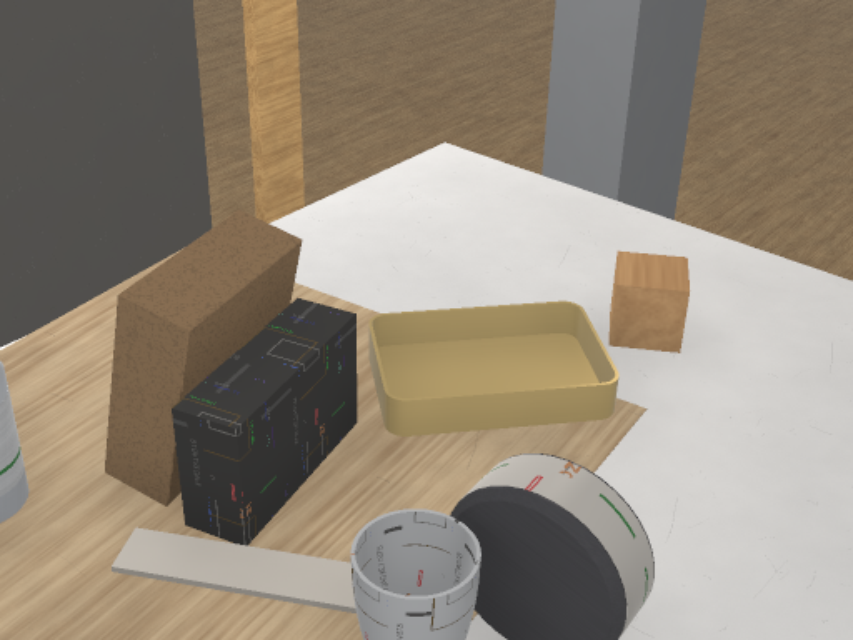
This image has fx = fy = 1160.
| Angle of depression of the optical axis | 32° |
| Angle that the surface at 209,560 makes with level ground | 0° |
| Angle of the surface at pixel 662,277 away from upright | 90° |
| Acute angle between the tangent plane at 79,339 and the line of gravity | 90° |
